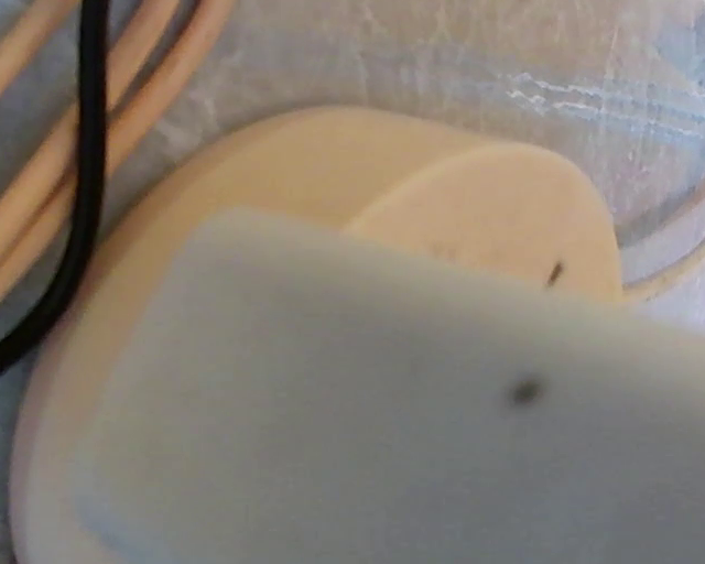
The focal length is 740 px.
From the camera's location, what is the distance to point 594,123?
6.27 inches

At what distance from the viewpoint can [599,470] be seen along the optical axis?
4.1 cm

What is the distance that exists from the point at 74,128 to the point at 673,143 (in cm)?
18.3

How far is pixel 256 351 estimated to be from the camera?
0.191 feet

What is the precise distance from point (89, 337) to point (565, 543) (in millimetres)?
52

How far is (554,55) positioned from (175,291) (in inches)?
4.00

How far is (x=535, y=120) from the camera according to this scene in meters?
0.14

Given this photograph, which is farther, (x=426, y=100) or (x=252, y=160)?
(x=426, y=100)

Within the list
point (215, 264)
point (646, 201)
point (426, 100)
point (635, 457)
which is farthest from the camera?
point (646, 201)

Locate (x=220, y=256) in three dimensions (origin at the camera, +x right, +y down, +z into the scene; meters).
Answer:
(-0.012, -0.002, 0.065)

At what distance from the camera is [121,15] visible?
7.2 cm

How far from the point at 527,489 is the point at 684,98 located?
0.629 ft

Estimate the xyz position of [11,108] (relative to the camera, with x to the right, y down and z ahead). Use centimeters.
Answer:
(-3.4, -1.7, 6.7)

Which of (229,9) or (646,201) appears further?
(646,201)

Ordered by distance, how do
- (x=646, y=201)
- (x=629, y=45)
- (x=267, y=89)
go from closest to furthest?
(x=267, y=89) < (x=629, y=45) < (x=646, y=201)

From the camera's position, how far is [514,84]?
0.428 ft

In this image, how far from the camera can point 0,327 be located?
73 mm

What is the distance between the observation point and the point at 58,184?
7.0 centimetres

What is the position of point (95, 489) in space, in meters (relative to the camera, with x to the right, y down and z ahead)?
(-0.023, 0.019, 0.063)

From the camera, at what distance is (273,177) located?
0.08 meters

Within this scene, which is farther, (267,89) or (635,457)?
(267,89)

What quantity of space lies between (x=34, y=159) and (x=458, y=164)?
0.04m
